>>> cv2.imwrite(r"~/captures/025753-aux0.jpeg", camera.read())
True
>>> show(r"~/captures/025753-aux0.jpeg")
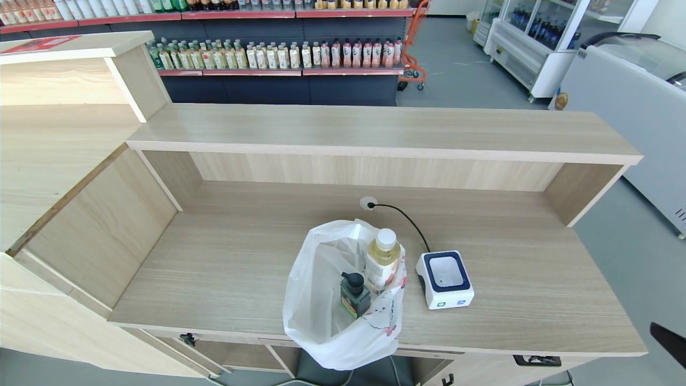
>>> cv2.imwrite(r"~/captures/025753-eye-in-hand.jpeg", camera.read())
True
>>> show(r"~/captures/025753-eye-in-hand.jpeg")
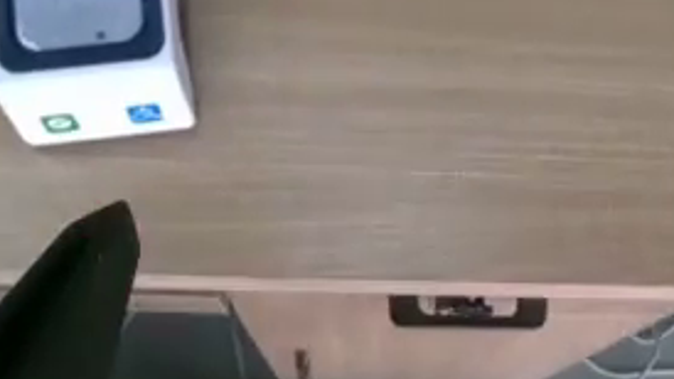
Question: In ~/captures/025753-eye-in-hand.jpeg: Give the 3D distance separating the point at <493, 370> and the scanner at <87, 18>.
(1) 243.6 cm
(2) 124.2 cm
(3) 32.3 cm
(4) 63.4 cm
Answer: 4

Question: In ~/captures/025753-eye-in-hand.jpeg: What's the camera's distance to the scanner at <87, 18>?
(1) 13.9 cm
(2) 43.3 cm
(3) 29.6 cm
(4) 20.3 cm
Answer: 2

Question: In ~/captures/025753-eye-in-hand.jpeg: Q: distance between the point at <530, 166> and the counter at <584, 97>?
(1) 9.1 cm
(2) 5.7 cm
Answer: 2

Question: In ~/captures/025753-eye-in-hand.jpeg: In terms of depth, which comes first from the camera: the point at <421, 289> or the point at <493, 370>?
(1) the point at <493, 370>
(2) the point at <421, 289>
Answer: 2

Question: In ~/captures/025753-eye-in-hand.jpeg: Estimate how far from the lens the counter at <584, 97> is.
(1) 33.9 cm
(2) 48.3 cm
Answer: 2

